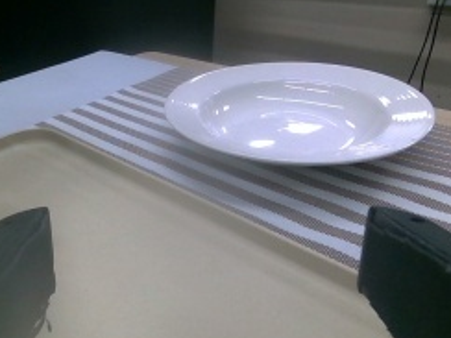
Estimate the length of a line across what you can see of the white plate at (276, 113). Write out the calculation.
True size ~ 20.0 cm
Edge pixels: (167, 114), (433, 114)
Size in pixels = 433 - 167 = 266 px
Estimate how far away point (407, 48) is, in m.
1.270
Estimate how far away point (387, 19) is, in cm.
127.1
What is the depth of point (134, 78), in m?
0.520
